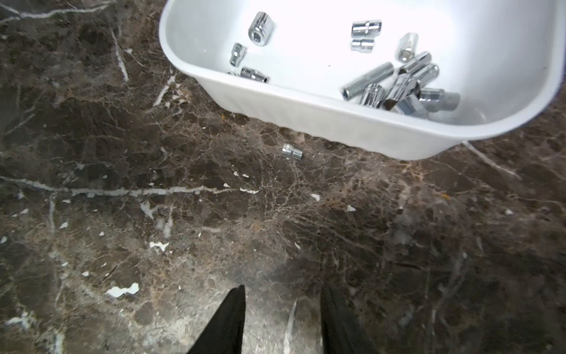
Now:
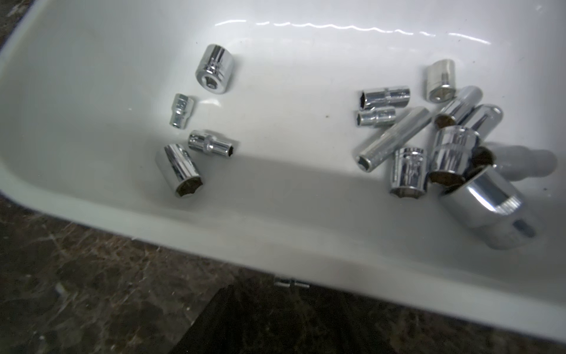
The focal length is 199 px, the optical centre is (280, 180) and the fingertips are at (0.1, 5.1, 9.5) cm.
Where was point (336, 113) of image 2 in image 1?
[334, 62]
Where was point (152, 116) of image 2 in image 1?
[219, 57]
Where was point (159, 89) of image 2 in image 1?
[224, 40]
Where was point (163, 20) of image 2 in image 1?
out of view
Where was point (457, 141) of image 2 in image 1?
[404, 83]
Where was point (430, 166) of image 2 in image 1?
[385, 97]
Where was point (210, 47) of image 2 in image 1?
[259, 13]
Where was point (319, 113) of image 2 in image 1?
[323, 63]
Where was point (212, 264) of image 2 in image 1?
[248, 145]
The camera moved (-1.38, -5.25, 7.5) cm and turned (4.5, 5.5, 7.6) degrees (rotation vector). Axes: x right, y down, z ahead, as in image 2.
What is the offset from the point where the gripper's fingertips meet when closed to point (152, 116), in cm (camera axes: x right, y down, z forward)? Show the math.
Same point in image 1: (219, 57)
Lens distortion: small
Corrected for the turn = (219, 57) rotated by (-4.5, -5.5, -7.6) degrees = (186, 84)
Disparity in x = 186 − 152 = 34 px
Pixels from centre = 186 − 280 = -94 px
Depth = (focal length × move right − pixels from centre × move ahead) ÷ disparity = (199 × (-1.38) − (-94) × 7.5) ÷ 34 = (-274.62 − (-705)) ÷ 34 = 430.38 ÷ 34 = 12.7 cm
Right of the camera ≈ -8.2 cm
Down from the camera ≈ -3.8 cm
Offset = (right, down, depth) − fingertips = (-8.2, -3.8, 12.7) − (0.1, 5.1, 9.5) = (-8.3, -8.9, 3.2) cm
Between the fingers? no
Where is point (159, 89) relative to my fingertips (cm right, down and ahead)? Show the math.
Same point in image 1: (224, 40)
Lens distortion: small
Corrected for the turn = (224, 40) rotated by (-4.5, -5.5, -7.6) degrees = (189, 67)
Disparity in x = 189 − 159 = 30 px
Pixels from centre = 189 − 280 = -91 px
Depth = (focal length × move right − pixels from centre × move ahead) ÷ disparity = (199 × (-1.38) − (-91) × 7.5) ÷ 30 = (-274.62 − (-682.5)) ÷ 30 = 407.88 ÷ 30 = 13.6 cm
Right of the camera ≈ -8.3 cm
Down from the camera ≈ -5.8 cm
Offset = (right, down, depth) − fingertips = (-8.3, -5.8, 13.6) − (0.1, 5.1, 9.5) = (-8.4, -10.9, 4.1) cm
Between the fingers? no
